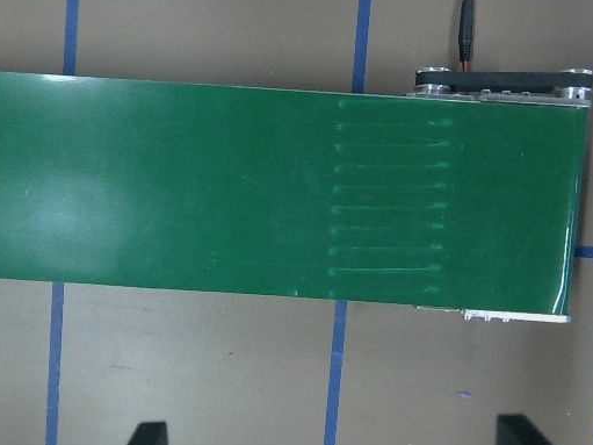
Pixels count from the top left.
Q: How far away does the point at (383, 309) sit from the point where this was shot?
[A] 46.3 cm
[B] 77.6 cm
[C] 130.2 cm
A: [A] 46.3 cm
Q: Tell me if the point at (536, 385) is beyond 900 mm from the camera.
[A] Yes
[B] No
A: [B] No
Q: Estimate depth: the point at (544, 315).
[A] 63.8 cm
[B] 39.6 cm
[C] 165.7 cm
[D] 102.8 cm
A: [B] 39.6 cm
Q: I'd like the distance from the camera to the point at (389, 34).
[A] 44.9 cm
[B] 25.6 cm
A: [A] 44.9 cm
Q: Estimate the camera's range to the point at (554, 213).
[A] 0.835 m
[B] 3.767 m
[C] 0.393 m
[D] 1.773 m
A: [C] 0.393 m
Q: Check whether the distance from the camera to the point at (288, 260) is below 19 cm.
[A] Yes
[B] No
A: [B] No
